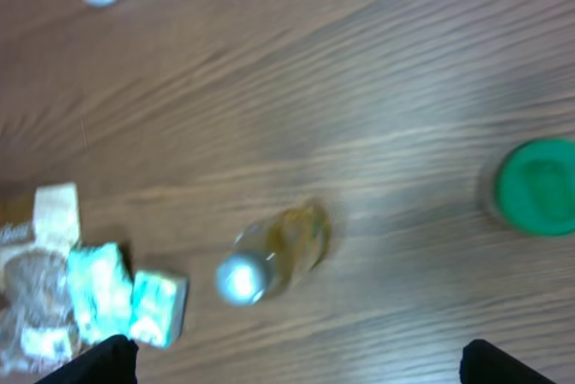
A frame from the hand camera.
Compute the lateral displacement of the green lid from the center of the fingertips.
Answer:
Right by 6.2 inches
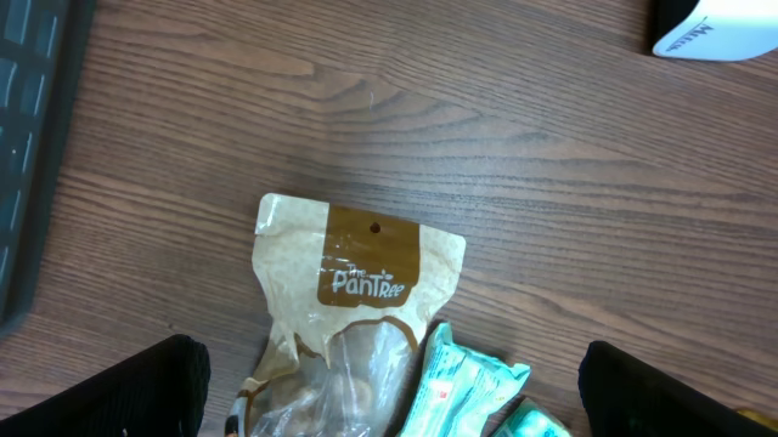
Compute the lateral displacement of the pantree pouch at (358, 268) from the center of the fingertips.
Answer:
Left by 0.8 inches
